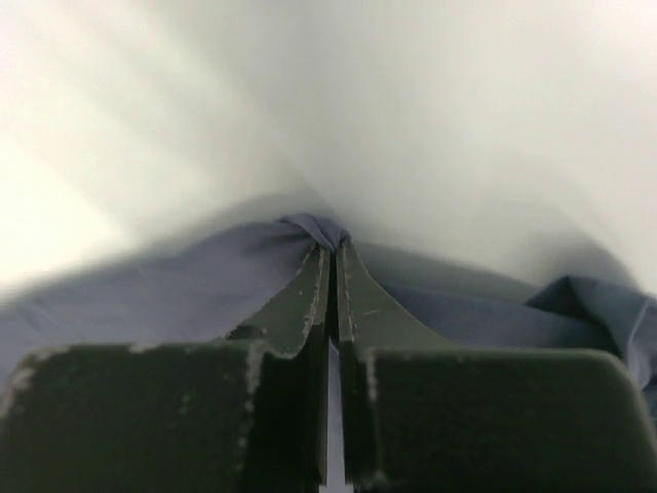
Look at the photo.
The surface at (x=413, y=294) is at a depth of 15 centimeters.
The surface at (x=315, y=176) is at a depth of 14 centimeters.
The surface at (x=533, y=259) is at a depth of 14 centimeters.
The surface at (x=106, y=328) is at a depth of 20 centimeters.
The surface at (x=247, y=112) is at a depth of 14 centimeters.
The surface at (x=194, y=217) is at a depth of 16 centimeters.
